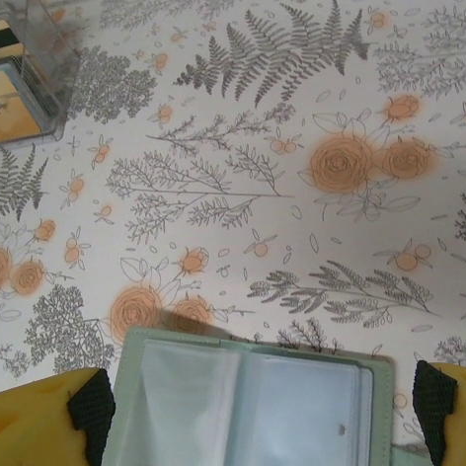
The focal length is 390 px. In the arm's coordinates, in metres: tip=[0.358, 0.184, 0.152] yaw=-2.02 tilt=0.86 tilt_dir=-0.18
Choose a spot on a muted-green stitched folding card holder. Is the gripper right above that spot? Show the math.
Muted-green stitched folding card holder: at (210, 405)
Going straight down, the gripper lands at: (330, 387)
Gap right in the image ≈ -0.069 m
Gap up in the image ≈ -0.008 m
Image right, in the arm's axes = (cos(yaw), sin(yaw)) = (cos(-2.02), sin(-2.02)) = (-0.434, -0.901)
Image up, in the arm's axes = (-sin(yaw), cos(yaw)) = (0.901, -0.434)
Move = gap right × image right + gap up × image up = -0.069 × (-0.434, -0.901) + (-0.008) × (0.901, -0.434) = (0.023, 0.066) m
New position = tip + move = (0.358, 0.184) + (0.023, 0.066) = (0.381, 0.250) m
Distance to move = √(0.023² + 0.066²) = 0.070 m
Lined up (within 0.02 m)? 0.070 ≥ 0.02, so no
